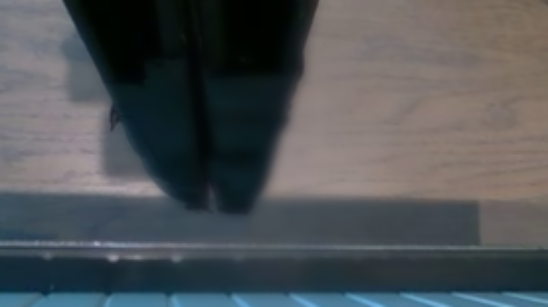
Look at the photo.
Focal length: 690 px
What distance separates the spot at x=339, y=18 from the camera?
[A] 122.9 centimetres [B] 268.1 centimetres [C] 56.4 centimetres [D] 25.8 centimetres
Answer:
[C]
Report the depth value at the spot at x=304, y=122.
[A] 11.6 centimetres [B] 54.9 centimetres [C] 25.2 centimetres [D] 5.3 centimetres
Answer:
[B]
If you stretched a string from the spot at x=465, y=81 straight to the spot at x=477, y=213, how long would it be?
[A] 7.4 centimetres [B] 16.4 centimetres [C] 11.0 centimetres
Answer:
[C]
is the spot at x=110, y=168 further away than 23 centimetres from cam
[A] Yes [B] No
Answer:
[A]
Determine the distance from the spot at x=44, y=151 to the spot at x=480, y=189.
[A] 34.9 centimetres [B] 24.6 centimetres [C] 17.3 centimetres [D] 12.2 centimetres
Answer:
[A]
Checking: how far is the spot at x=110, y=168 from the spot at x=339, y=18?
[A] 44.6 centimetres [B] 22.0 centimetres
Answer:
[B]
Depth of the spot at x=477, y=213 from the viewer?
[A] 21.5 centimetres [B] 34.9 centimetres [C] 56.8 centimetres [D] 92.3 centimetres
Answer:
[C]
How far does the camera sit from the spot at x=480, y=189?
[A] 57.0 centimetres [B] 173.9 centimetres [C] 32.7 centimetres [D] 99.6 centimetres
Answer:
[A]
